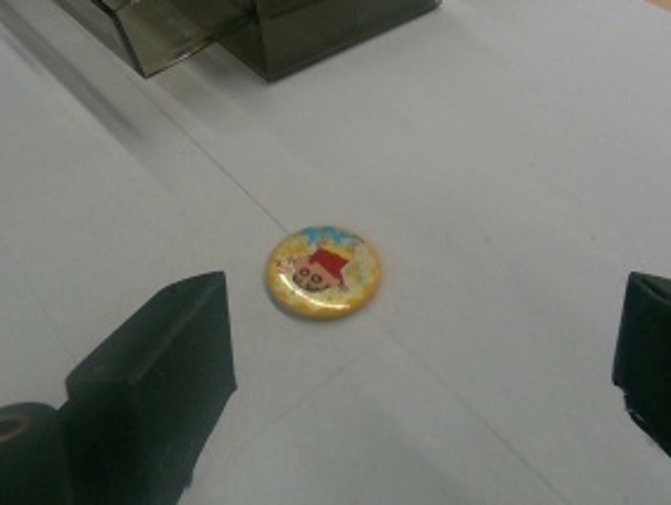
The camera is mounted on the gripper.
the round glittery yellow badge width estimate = 43 mm.
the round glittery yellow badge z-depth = 199 mm.
